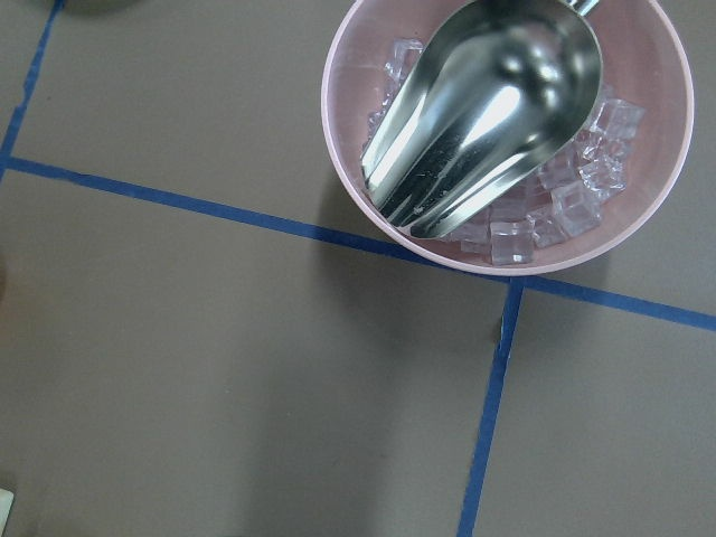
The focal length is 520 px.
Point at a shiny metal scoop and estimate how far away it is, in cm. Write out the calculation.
Location: (500, 88)
Edge pixels: (428, 45), (544, 161)
Size in pixels = √((544 - 428)² + (161 - 45)²) = 164 px
Actual size ≈ 9.5 cm
Distance = focal length × actual size / size in pixels = 520 × 9.5 / 164 = 30.1 cm
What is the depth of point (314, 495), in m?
0.35
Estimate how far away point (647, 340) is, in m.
0.35
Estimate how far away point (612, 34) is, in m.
0.31
